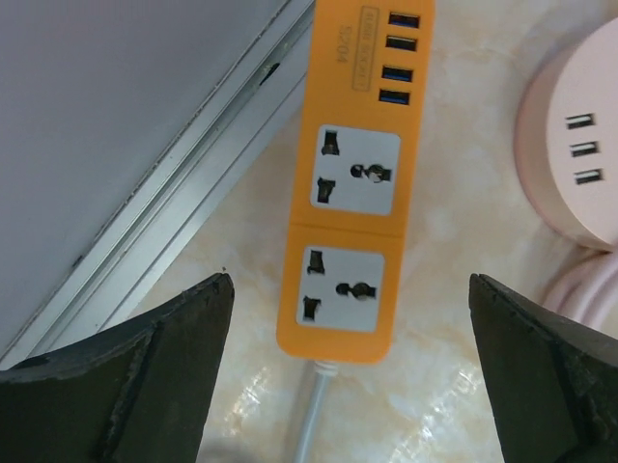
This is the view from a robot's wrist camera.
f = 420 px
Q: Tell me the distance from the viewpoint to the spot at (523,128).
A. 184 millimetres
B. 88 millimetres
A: A. 184 millimetres
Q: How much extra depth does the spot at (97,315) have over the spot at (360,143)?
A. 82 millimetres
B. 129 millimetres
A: A. 82 millimetres
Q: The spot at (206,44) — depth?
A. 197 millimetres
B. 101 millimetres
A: A. 197 millimetres
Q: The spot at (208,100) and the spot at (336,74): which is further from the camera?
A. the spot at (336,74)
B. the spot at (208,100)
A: B. the spot at (208,100)
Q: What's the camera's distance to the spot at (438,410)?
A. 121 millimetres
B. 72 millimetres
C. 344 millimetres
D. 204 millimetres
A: D. 204 millimetres
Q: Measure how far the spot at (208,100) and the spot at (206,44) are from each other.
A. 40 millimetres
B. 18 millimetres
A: A. 40 millimetres
